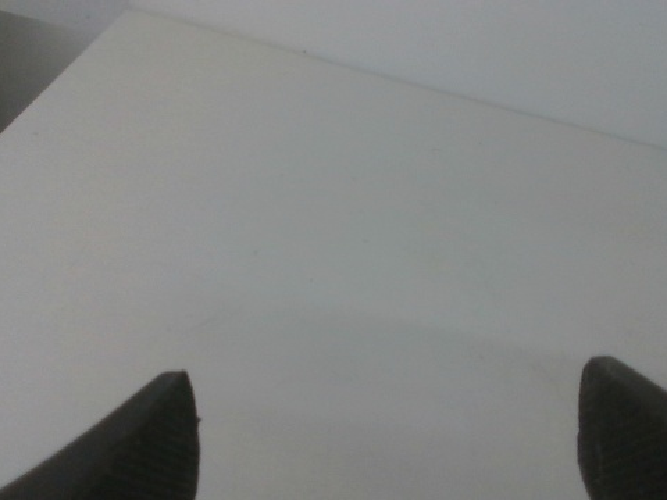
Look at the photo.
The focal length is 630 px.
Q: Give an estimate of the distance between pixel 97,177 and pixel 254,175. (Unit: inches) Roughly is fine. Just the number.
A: 4
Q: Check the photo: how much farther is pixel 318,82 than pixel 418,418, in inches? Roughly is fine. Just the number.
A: 11
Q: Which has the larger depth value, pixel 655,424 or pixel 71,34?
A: pixel 71,34
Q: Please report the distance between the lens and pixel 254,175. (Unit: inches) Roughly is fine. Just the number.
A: 17
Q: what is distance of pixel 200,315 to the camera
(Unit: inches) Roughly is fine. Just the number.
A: 13
